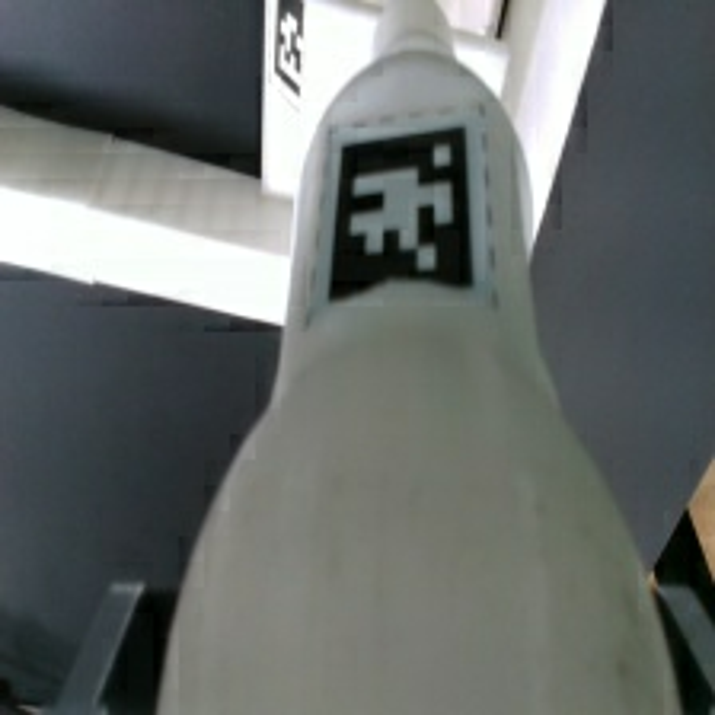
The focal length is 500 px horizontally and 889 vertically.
viewer distance to pixel (75, 260): 7.6 inches
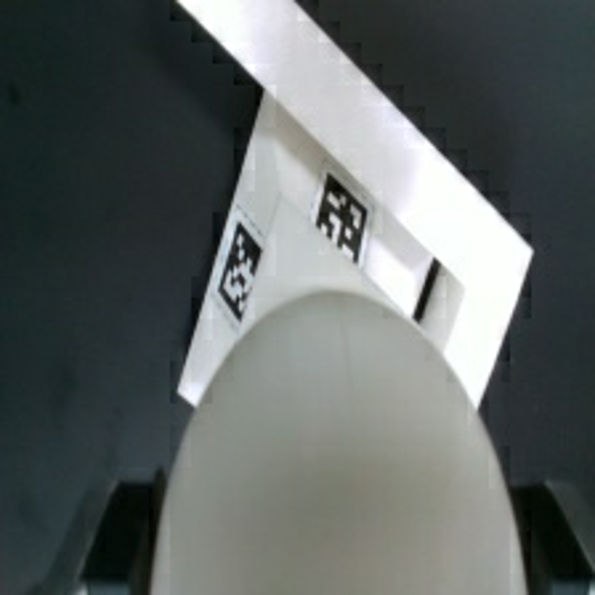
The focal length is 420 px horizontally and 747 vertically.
viewer distance to pixel (184, 256): 7.6 inches
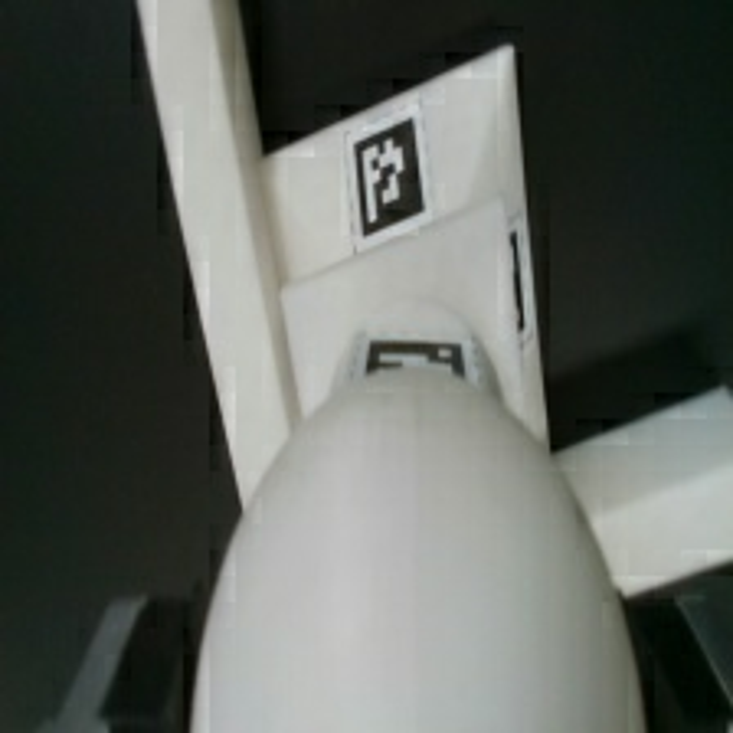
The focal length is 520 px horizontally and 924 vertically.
viewer distance to pixel (96, 580): 8.5 inches
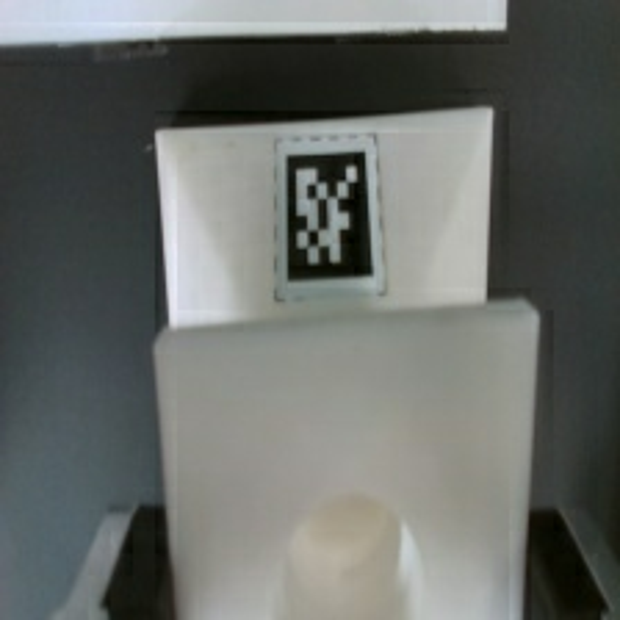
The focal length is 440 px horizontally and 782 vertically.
viewer distance to pixel (253, 449): 2.3 inches
